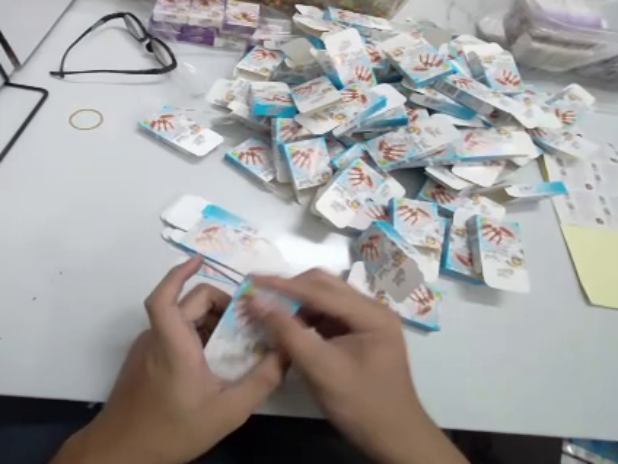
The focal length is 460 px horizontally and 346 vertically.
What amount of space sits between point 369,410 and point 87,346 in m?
0.201

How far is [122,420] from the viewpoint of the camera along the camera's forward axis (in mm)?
308

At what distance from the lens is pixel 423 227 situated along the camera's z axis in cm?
43.9

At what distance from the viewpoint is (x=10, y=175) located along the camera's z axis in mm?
387

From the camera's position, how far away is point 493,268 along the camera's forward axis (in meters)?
0.442

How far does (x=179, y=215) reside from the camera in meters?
0.411

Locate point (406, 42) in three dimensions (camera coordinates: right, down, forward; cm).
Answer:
(10.1, -25.4, 43.5)

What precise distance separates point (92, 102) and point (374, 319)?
1.235 feet

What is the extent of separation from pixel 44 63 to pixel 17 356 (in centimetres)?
37.4

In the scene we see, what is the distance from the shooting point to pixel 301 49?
1.416 feet

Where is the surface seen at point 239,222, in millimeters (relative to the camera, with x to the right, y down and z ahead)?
(-63, -13, 422)

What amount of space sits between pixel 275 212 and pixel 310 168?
67 millimetres

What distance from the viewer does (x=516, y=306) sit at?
18.65 inches

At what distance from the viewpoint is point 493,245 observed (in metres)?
0.452

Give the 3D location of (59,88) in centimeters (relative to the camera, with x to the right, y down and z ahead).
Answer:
(-26.7, -19.7, 42.9)

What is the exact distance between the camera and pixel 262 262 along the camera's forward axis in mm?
415
